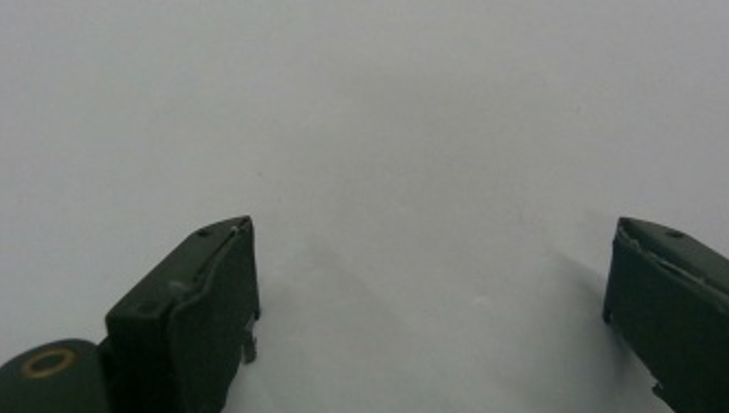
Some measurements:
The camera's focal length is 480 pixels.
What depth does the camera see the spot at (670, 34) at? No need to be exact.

about 15 centimetres

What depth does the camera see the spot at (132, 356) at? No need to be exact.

about 6 centimetres

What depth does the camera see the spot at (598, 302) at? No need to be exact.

about 11 centimetres

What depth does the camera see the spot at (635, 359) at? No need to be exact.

about 10 centimetres

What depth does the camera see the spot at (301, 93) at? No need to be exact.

about 14 centimetres

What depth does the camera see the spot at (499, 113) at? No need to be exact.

about 13 centimetres

